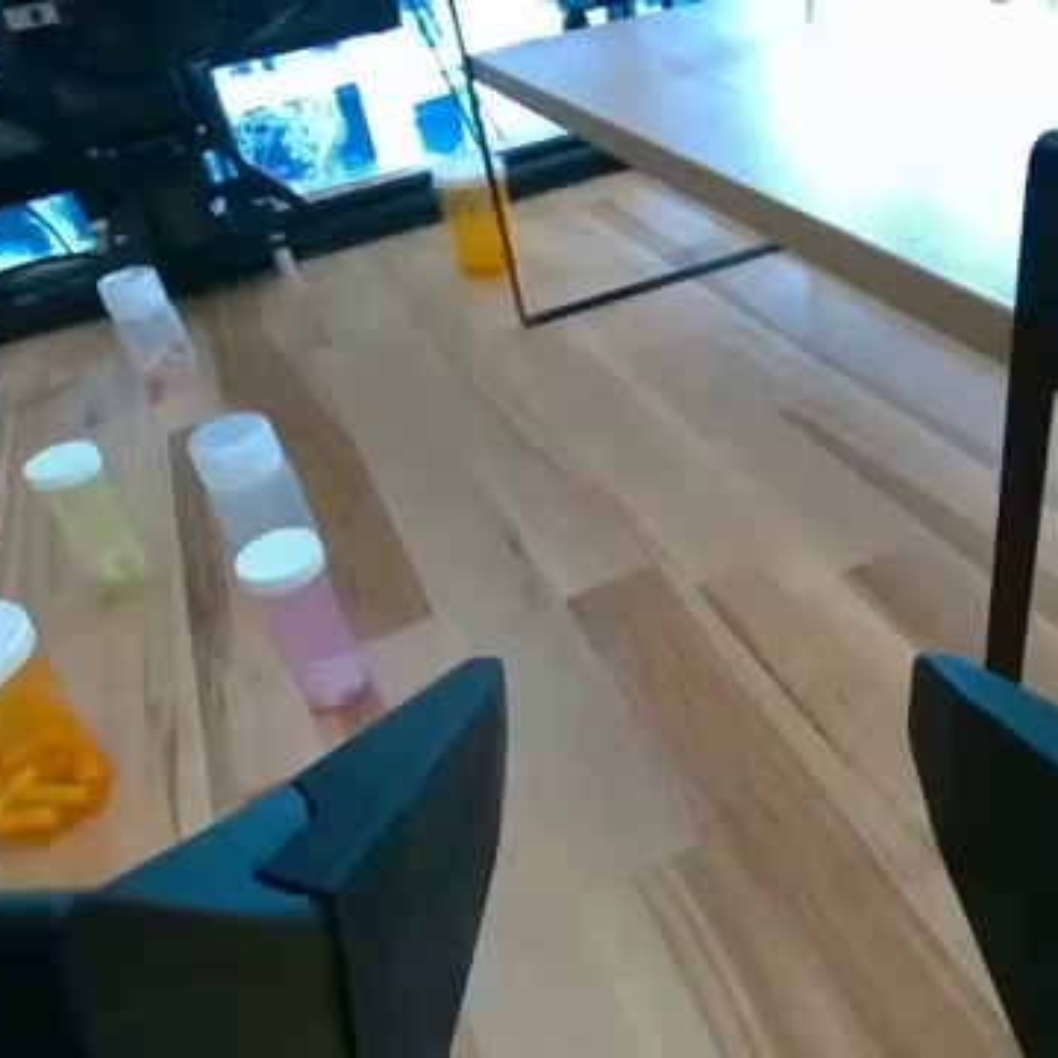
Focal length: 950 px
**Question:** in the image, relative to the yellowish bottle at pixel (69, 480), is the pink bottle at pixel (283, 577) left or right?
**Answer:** Right.

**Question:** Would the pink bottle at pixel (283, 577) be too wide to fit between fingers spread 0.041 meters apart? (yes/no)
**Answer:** No.

